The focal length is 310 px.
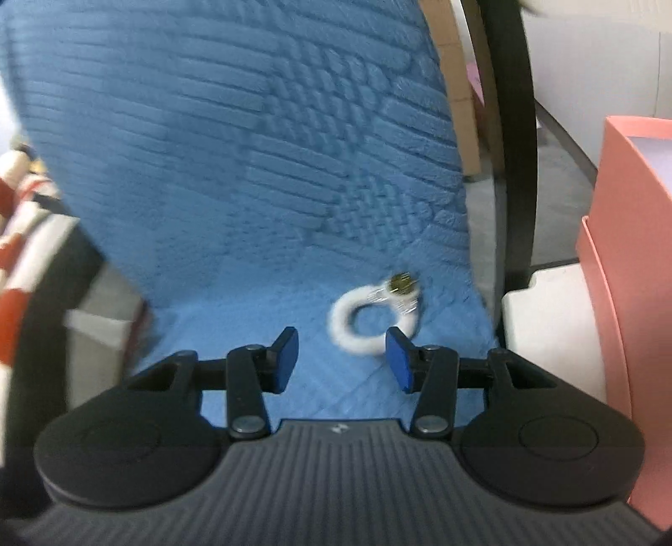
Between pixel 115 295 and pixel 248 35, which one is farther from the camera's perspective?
pixel 115 295

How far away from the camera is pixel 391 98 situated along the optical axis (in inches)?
5.44

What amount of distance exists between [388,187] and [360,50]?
80 millimetres

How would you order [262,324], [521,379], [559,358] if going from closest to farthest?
1. [521,379]
2. [559,358]
3. [262,324]

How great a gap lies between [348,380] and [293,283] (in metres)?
0.099

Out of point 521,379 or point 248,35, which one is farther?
point 248,35

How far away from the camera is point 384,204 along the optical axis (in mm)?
187

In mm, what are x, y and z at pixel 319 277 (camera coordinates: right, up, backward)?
(-17, -14, -255)

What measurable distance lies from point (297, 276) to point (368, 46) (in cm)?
18.7

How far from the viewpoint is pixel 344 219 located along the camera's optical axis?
0.676 ft

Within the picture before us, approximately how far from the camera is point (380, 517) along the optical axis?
0.114 feet

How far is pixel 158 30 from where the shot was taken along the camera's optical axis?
119 mm

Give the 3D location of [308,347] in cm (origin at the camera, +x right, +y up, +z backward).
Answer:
(-2.5, -6.7, -23.4)

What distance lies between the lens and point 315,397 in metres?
0.205

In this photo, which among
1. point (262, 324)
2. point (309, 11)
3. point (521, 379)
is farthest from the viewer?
point (262, 324)

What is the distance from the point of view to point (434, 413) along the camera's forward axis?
5.9 centimetres

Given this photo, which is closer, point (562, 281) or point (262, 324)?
point (562, 281)

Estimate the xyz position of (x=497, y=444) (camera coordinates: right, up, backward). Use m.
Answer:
(0.030, -0.035, -0.047)

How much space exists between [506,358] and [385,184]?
12.4 centimetres

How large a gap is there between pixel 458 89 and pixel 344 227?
1.992 ft

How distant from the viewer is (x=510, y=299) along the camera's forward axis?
20.2cm

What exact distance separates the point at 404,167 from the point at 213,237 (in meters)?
0.162

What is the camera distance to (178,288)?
0.301m
